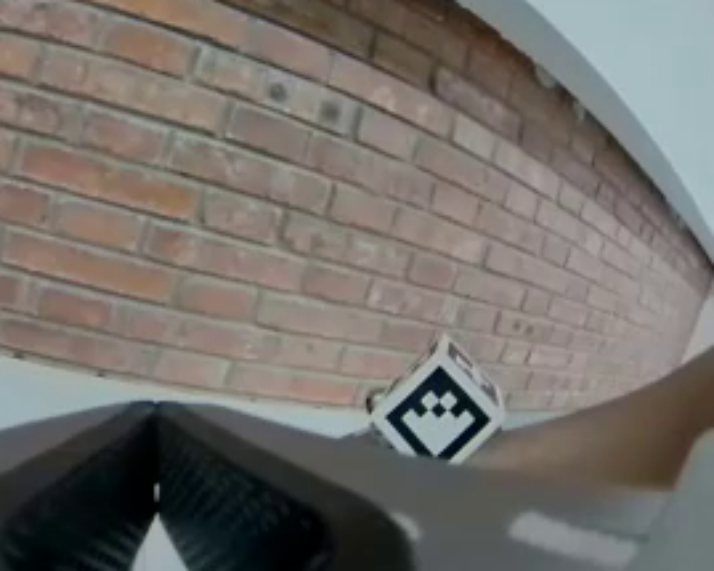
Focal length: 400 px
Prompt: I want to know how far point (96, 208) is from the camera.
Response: Approximately 39.5 cm

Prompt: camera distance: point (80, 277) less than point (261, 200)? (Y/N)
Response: Y

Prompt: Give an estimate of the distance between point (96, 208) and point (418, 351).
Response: Approximately 59.9 cm

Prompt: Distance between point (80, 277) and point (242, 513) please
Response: Approximately 45.7 cm

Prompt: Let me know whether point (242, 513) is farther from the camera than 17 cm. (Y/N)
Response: N

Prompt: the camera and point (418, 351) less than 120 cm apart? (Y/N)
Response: Y

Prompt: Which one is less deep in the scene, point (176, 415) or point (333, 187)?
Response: Point (176, 415)

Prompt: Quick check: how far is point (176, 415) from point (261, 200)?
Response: Approximately 44.9 cm

